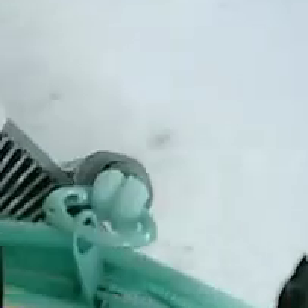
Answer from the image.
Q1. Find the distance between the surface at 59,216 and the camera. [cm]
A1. 16.3 centimeters

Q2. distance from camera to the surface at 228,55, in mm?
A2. 464 millimeters

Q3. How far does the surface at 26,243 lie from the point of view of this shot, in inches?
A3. 6.3 inches

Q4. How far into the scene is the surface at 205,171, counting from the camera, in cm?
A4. 42.0 centimeters

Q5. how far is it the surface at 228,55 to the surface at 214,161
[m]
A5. 0.080 meters

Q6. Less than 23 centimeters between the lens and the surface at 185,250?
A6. no

